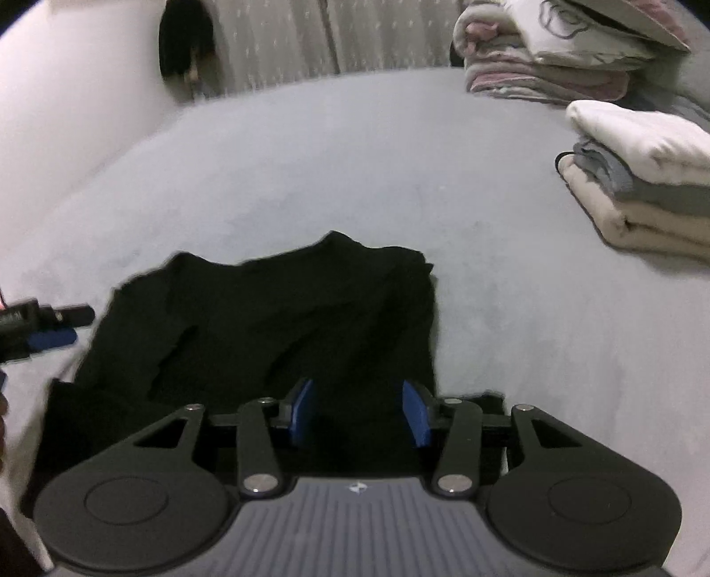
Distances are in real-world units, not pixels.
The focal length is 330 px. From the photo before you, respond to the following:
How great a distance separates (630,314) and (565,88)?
76.3cm

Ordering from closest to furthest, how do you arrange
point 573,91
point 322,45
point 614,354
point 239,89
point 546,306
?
point 614,354
point 546,306
point 573,91
point 322,45
point 239,89

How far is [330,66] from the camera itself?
1.988m

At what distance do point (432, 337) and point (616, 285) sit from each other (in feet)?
0.582

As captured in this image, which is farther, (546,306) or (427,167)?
(427,167)

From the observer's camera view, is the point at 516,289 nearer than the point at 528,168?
Yes

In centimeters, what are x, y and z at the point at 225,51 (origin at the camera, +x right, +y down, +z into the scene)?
(-106.8, -208.7, 192.6)

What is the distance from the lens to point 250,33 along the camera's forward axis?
1809 millimetres

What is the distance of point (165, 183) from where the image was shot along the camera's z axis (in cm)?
55.5

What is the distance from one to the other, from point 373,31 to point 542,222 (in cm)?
236.4

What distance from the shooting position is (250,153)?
557mm

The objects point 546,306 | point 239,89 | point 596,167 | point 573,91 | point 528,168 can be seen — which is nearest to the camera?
point 546,306

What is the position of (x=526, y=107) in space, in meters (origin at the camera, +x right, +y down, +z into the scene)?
(0.397, -0.468, 0.593)

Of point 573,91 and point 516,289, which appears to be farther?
point 573,91

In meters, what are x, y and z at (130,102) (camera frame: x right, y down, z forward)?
(-1.658, -1.504, 1.637)

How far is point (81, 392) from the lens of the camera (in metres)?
0.206

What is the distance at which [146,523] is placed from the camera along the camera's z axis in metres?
0.038

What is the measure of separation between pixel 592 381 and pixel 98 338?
0.424m

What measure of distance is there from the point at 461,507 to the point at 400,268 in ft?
0.718

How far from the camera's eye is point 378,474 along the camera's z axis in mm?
146

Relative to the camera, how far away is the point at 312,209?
0.361 meters

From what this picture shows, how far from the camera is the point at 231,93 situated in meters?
2.212

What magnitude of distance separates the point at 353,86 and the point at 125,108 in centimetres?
193.5
